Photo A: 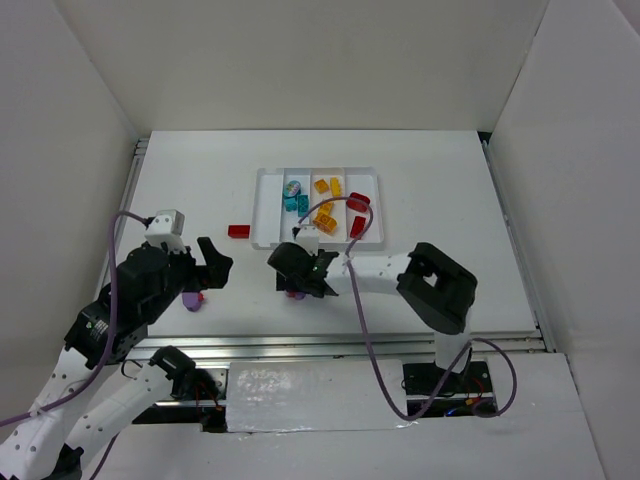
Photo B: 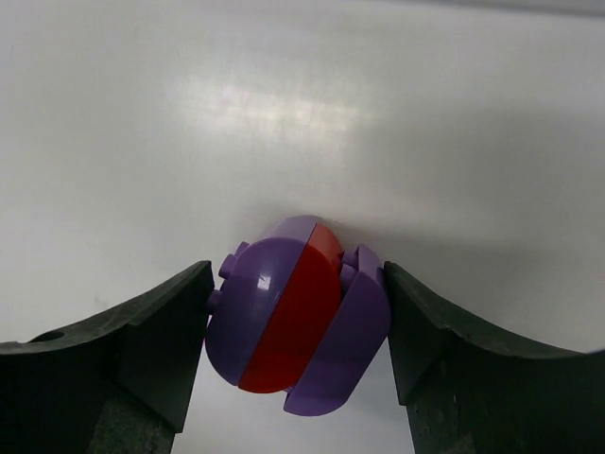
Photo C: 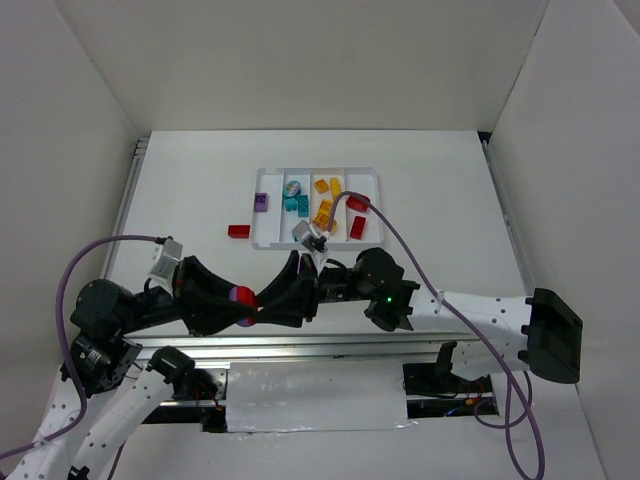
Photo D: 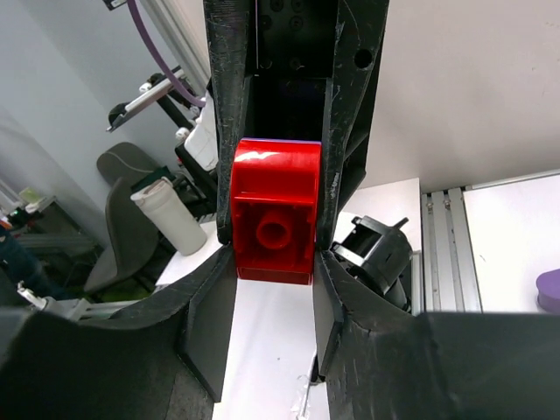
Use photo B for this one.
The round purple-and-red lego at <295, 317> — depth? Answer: about 12.2 cm
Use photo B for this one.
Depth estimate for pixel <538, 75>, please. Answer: about 13.1 cm
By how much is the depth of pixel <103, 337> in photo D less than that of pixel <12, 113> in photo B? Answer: 13.1 cm
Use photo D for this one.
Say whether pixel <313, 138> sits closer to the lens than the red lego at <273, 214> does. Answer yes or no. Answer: no
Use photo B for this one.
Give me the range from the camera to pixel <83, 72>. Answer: about 16.4 cm
